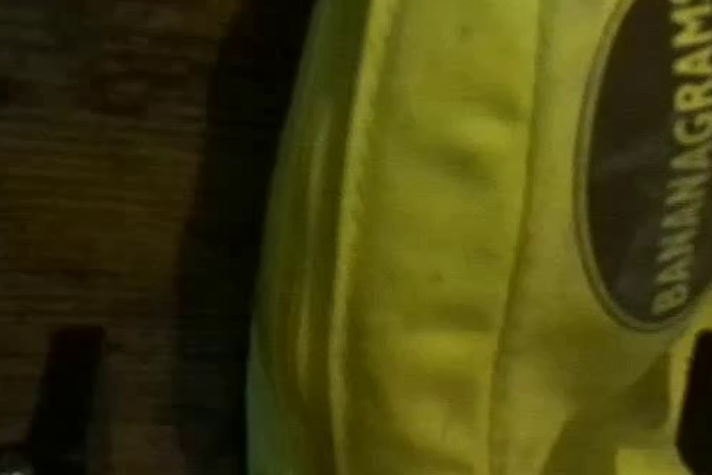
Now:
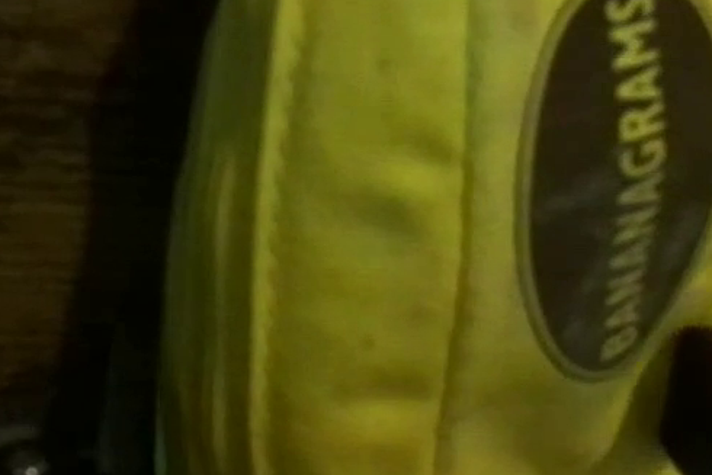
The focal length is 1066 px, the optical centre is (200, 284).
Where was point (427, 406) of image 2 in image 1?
[487, 338]
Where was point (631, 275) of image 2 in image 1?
[681, 235]
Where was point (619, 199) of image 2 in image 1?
[672, 164]
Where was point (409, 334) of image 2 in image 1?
[473, 272]
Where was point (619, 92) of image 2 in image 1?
[677, 67]
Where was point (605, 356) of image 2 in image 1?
[656, 309]
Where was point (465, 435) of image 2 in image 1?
[520, 368]
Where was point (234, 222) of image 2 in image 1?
[327, 166]
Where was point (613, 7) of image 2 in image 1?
out of view
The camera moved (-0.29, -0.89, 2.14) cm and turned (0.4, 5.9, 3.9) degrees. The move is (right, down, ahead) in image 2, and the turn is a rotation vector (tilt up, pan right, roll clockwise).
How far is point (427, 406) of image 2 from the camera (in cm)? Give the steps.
In image 1: (487, 338)
Lens distortion: small
Corrected for the turn = (487, 338) rotated by (-0.4, -5.9, -3.9) degrees = (375, 329)
Shift in y = 329 − 406 = -77 px
Pixels from centre = 329 − 284 = 45 px
Depth = (focal length × move down − pixels from centre × move ahead) / shift = (1066 × (-0.89) − 45 × 2.14) / (-77) = (-948.74 − 96.3) / (-77) = -1045.04 / (-77) = 13.6 cm
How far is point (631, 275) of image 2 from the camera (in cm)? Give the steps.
In image 1: (681, 235)
Lens distortion: small
Corrected for the turn = (681, 235) rotated by (-0.4, -5.9, -3.9) degrees = (550, 217)
Shift in x = 550 − 631 = -81 px
Pixels from centre = 550 − 200 = 350 px
Depth = (focal length × move right − pixels from centre × move ahead) / shift = (1066 × (-0.29) − 350 × 2.14) / (-81) = (-309.14 − 749) / (-81) = -1058.14 / (-81) = 13.1 cm
